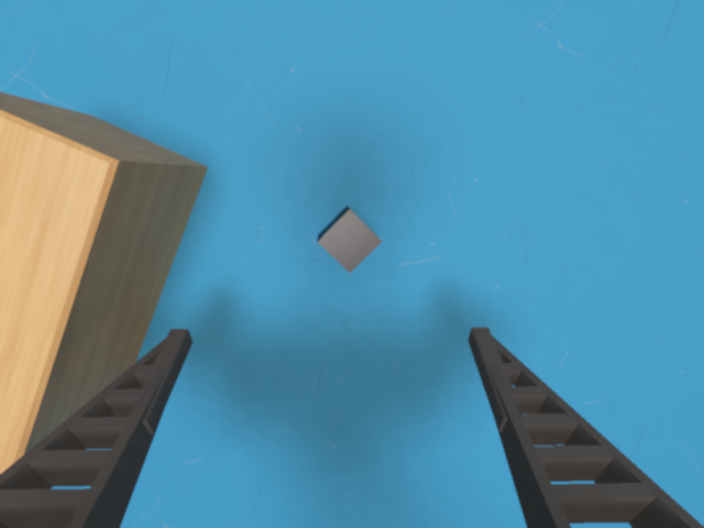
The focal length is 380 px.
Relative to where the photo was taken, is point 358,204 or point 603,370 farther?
point 603,370

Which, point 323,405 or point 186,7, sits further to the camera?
point 323,405

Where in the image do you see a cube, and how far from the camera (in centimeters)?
(348, 239), 16.5 centimeters

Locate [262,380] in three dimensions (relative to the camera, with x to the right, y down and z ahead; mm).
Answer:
(-47, 61, 199)

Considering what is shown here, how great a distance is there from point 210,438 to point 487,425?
153 millimetres

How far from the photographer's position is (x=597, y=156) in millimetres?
185

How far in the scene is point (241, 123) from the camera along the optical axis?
170 mm

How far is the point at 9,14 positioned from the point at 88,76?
35 mm

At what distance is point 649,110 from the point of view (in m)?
0.182

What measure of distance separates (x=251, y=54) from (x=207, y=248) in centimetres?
8.8

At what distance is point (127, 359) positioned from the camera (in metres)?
0.173

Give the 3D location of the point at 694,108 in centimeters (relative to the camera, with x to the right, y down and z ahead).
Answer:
(16.5, -7.5, 18.4)

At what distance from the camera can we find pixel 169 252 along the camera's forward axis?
0.554 ft

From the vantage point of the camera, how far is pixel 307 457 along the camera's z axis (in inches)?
8.32

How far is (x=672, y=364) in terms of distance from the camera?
216mm

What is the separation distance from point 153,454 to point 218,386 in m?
0.054

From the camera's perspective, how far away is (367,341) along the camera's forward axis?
198 mm

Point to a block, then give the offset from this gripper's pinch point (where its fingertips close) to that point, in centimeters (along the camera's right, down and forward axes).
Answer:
(78, 259), offset (-6.4, -2.6, -3.4)

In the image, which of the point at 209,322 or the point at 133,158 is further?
the point at 209,322
